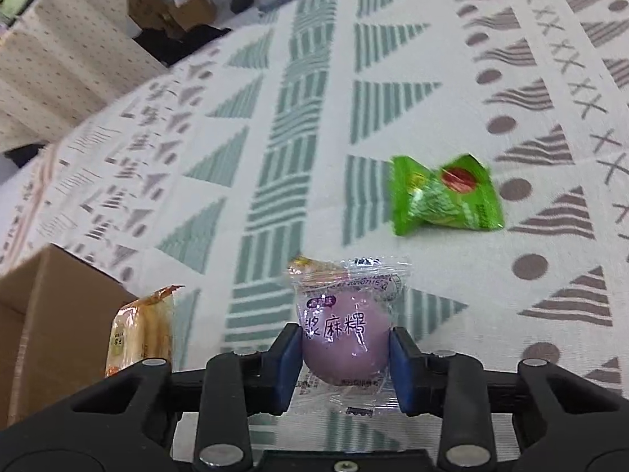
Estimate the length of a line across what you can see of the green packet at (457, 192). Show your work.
Real span ≈ 5.8 cm
Endpoints: (390, 196), (496, 190)
Apparent span = √((496 - 390)² + (196 - 190)²) = 106 px
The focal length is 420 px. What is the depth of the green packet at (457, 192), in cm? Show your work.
Depth = focal length · real span / apparent span = 420 · 5.8 / 106 = 23.0 cm
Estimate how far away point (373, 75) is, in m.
0.320
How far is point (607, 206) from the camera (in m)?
0.186
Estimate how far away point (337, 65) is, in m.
0.352
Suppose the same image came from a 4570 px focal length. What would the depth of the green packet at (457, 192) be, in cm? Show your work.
Depth = focal length · real span / apparent span = 4570 · 5.8 / 106 = 250.1 cm
